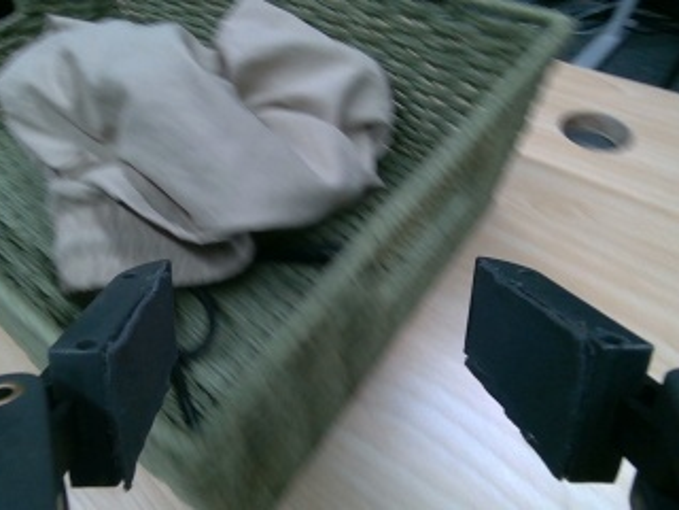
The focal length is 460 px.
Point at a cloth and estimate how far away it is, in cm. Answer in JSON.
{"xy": [202, 145], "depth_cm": 22.0}
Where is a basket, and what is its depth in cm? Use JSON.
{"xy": [310, 315], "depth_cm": 13.0}
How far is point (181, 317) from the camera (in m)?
0.263
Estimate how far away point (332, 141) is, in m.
0.256
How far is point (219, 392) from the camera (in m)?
0.234
